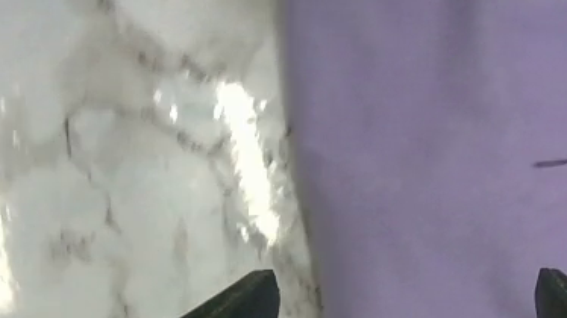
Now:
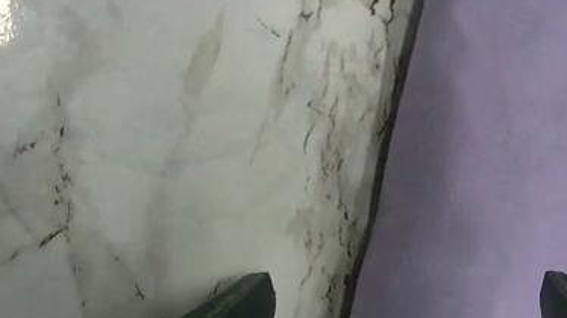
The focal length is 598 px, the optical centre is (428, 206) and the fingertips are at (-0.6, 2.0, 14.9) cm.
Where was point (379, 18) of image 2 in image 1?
[278, 167]
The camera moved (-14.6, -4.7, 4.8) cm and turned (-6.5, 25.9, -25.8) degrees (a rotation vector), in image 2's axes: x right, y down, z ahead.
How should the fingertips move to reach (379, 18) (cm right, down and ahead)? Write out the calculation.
Match in image 1: (278, 167)
Lens distortion: small
With the camera's turn undone = (278, 167) rotated by (6.5, -25.9, 25.8) degrees = (-7, -70)
Disparity in x = -7 - 379 = -386 px
Pixels from centre = -7 - 428 = -435 px
Depth = (focal length × move right - pixels from centre × move ahead) / disparity = (598 × (-14.6) - (-435) × 4.8) / (-386) = (-8730.8 - (-2088)) / (-386) = -6642.8 / (-386) = 17.2 cm
Right of the camera = (x - centre x) × depth / focal length = (379 - 428) × 17.2 / 598 = -1.4 cm
Down from the camera = (y - centre y) × depth / focal length = (18 - 206) × 17.2 / 598 = -5.4 cm
Offset = (right, down, depth) - fingertips = (-1.4, -5.4, 17.2) - (-0.6, 2.0, 14.9) = (-0.8, -7.4, 2.3) cm
Between the fingers? no
